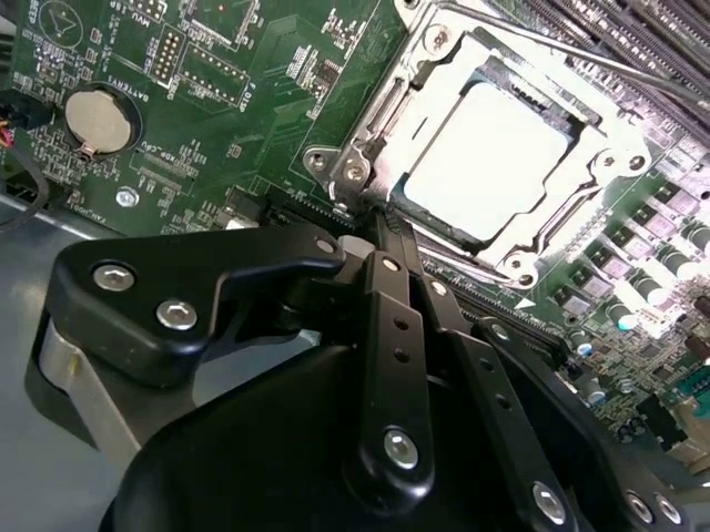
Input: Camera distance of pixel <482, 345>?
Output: 10.2cm or so.
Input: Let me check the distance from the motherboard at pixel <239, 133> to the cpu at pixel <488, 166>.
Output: That's roughly 8.3cm.
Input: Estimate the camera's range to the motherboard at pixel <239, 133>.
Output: Around 14.6cm.
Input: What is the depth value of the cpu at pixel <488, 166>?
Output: The cpu at pixel <488, 166> sits about 14.3cm away.
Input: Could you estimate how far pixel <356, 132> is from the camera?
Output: 14.1cm.
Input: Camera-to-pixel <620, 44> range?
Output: About 12.9cm from the camera.
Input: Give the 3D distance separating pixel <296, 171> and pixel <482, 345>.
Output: It's about 8.7cm.
